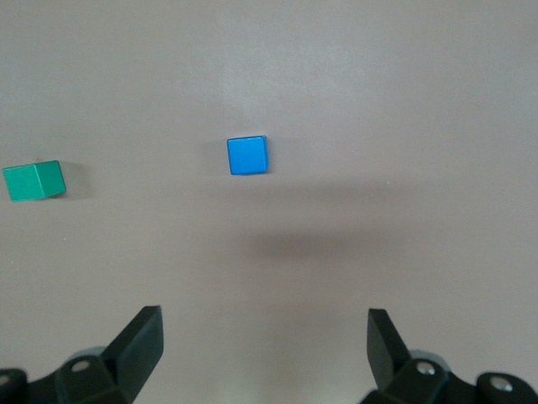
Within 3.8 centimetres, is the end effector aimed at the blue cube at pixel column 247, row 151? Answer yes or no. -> no
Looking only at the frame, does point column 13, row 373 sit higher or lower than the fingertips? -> lower
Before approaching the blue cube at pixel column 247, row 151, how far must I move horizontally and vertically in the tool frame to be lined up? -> 0.05 metres to the left; 0.07 metres up
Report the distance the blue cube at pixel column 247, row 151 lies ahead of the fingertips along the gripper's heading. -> 0.33 metres
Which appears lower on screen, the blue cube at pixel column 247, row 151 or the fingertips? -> the fingertips
